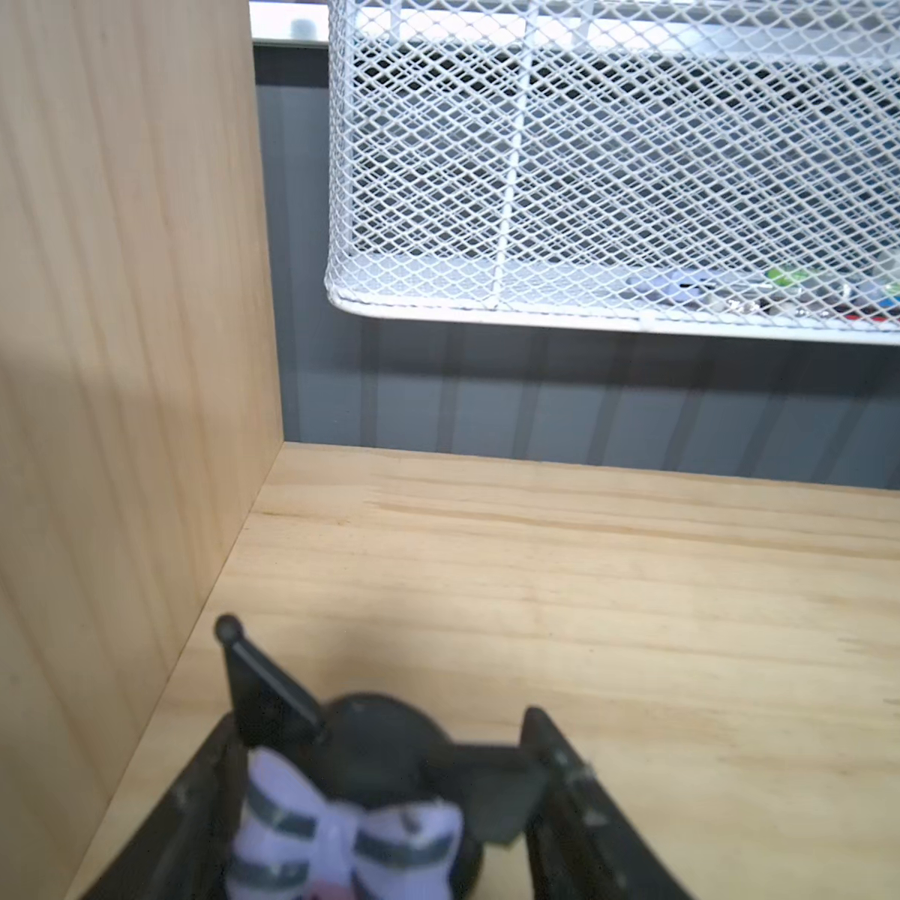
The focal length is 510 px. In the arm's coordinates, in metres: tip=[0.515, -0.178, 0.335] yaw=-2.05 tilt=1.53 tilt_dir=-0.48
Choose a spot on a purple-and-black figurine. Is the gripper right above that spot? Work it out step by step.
Purple-and-black figurine: at (346, 826)
Where the gripper would land: (377, 743)
Offset right in the image ~ -0.004 m
Offset up in the image ~ -0.022 m
Image right, in the arm's axes = (cos(yaw), sin(yaw)) = (cos(-2.05), sin(-2.05)) = (-0.461, -0.887)
Image up, in the arm's axes = (-sin(yaw), cos(yaw)) = (0.887, -0.461)
Move = offset right * image right + offset up * image up = -0.004 * (-0.461, -0.887) + (-0.022) * (0.887, -0.461) = (-0.018, 0.014) m
Target = tip + move = (0.515, -0.178) + (-0.018, 0.014) = (0.497, -0.164) m
Distance to move = sqrt((-0.018)**2 + 0.014**2) = 0.023 m
Lined up (within 0.02 m)? 0.023 >= 0.02, so no
